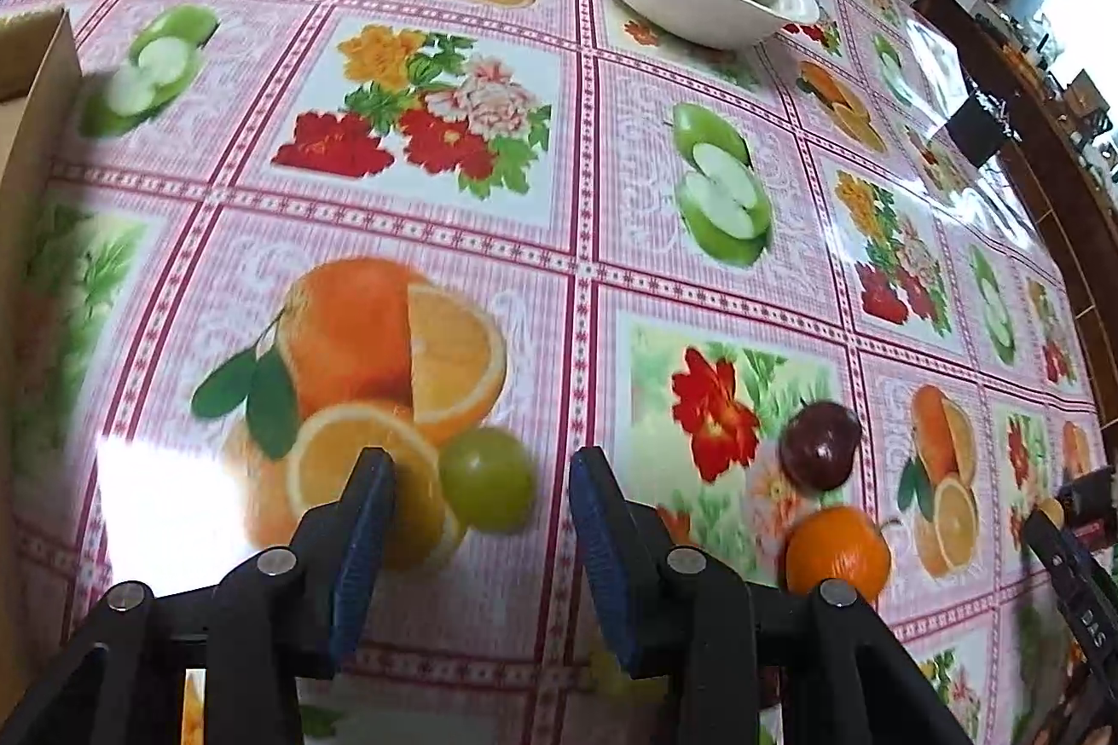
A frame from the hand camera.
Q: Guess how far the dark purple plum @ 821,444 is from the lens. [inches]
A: 5 inches.
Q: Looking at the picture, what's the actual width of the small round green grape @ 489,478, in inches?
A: 1 inch.
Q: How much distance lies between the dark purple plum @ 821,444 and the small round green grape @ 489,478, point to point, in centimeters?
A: 10 centimeters.
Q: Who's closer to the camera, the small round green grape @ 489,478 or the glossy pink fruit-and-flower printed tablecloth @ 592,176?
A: The small round green grape.
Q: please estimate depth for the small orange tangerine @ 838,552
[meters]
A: 0.11 meters.
